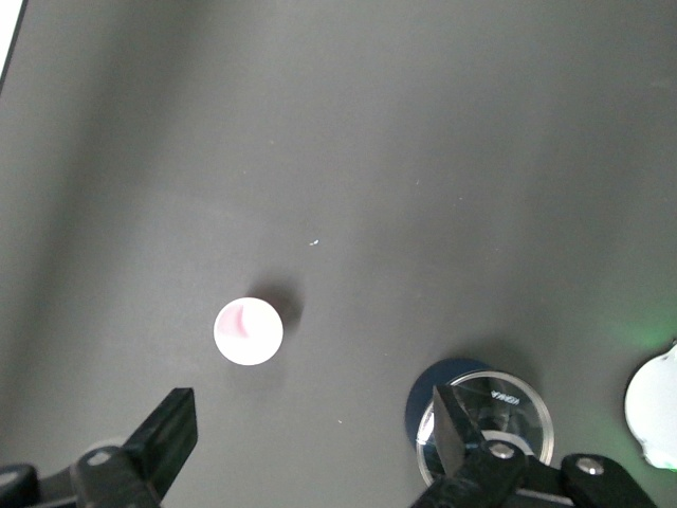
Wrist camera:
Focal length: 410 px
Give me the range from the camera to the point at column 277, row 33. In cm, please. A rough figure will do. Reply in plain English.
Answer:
The picture puts the point at column 277, row 33 at a depth of 55cm.
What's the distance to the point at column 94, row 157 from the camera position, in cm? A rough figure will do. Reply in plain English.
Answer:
The depth of the point at column 94, row 157 is 52cm.
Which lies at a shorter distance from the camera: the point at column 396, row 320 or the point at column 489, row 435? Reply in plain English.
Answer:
In this photo, of the point at column 396, row 320 and the point at column 489, row 435, the one closer to the camera is the point at column 489, row 435.
